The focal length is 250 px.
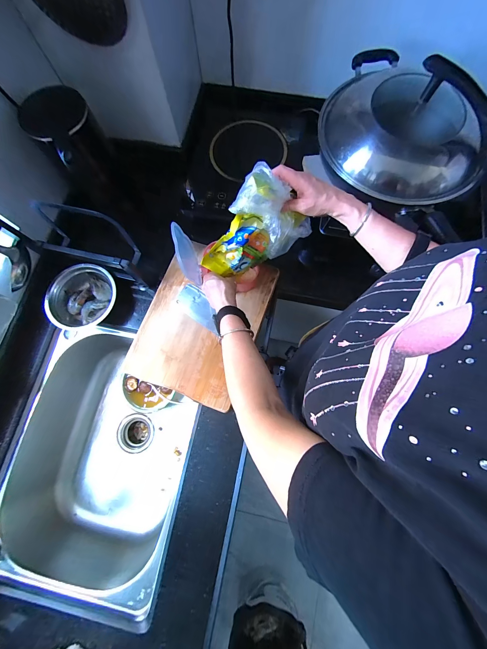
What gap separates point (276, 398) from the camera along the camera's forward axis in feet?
0.999

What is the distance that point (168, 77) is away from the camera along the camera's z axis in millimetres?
570

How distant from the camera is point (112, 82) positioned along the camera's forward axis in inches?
22.69

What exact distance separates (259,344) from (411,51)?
3.004 ft

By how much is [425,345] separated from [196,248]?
586 mm

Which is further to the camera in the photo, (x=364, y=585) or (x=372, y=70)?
(x=372, y=70)

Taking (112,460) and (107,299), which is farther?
(112,460)

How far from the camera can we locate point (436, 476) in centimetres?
12.5

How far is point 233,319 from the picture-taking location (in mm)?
396

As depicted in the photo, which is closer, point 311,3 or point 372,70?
point 372,70

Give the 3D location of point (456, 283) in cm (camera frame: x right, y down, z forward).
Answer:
(17.3, -3.3, 20.1)

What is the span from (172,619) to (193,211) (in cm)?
86.9

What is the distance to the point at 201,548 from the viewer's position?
1.685ft

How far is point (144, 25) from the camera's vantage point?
470 mm

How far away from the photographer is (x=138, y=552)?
24.05 inches

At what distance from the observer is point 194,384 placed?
0.565m

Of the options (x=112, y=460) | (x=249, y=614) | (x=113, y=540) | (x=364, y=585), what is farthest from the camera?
(x=249, y=614)

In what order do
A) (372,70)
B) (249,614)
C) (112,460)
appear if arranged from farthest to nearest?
(249,614), (112,460), (372,70)

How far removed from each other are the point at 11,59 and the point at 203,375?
88.6 cm

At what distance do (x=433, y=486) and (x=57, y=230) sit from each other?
758 mm

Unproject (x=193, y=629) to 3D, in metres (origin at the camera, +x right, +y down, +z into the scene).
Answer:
(-0.096, 0.591, 0.478)

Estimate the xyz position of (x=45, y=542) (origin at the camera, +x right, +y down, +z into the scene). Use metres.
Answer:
(-0.467, 0.515, 0.583)

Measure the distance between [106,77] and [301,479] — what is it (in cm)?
86.3
